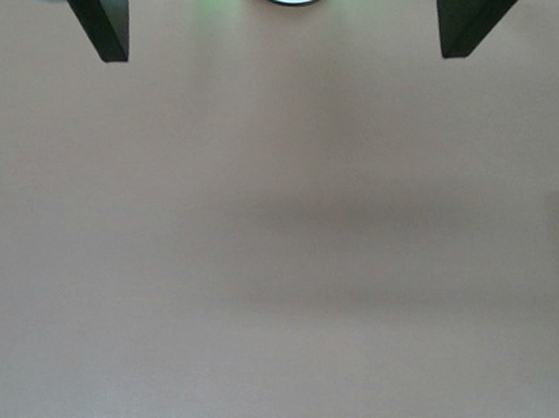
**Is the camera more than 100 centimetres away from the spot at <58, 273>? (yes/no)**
No

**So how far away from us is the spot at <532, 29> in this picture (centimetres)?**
80.5 centimetres

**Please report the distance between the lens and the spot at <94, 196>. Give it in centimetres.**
63.9 centimetres

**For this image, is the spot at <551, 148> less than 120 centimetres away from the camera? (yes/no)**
Yes

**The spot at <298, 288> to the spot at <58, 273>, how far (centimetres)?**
28.4 centimetres

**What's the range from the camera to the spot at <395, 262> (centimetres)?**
65.6 centimetres

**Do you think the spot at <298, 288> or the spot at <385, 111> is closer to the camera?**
The spot at <298, 288>

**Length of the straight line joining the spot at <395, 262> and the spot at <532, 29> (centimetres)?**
42.7 centimetres

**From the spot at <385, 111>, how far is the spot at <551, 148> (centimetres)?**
23.2 centimetres

